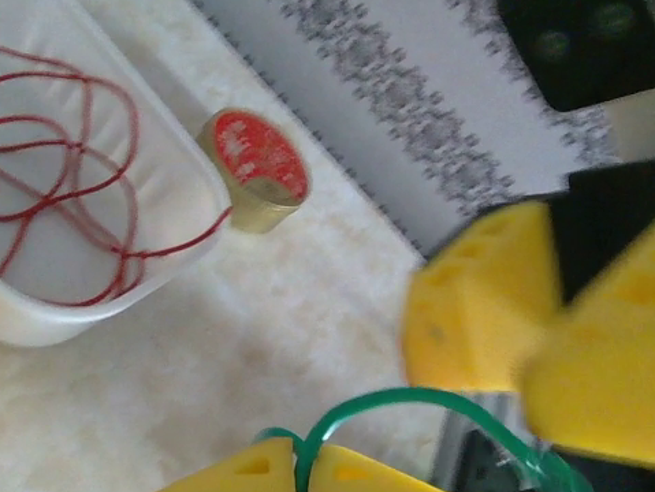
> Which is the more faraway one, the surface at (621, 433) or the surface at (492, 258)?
the surface at (492, 258)
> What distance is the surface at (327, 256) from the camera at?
48.4 centimeters
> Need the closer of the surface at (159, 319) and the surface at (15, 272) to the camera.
the surface at (15, 272)
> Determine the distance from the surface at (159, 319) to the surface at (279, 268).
12.4 centimeters
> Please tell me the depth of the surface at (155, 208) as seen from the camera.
35.3 centimeters
